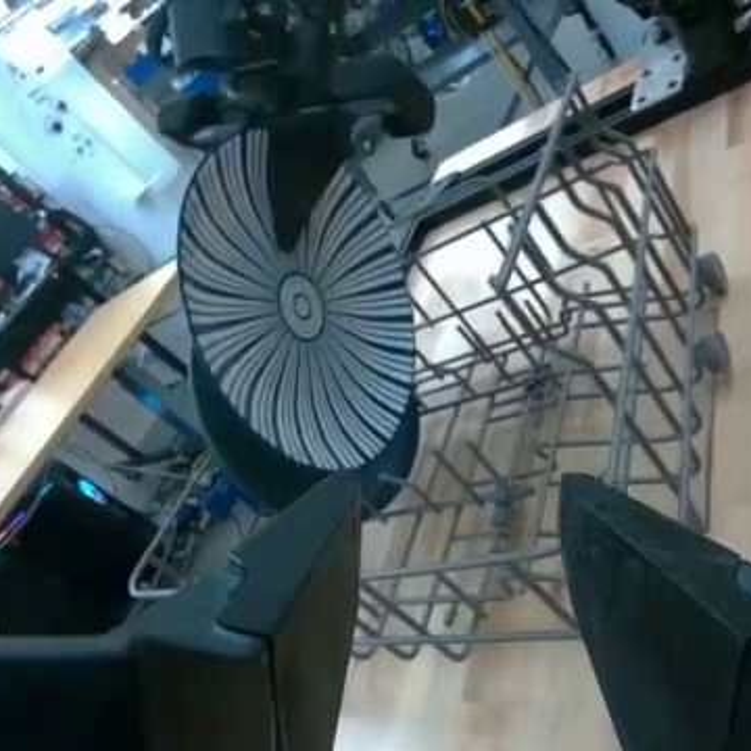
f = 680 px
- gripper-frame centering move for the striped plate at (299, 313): left 0.074 m, then down 0.048 m
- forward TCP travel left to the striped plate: 0.311 m
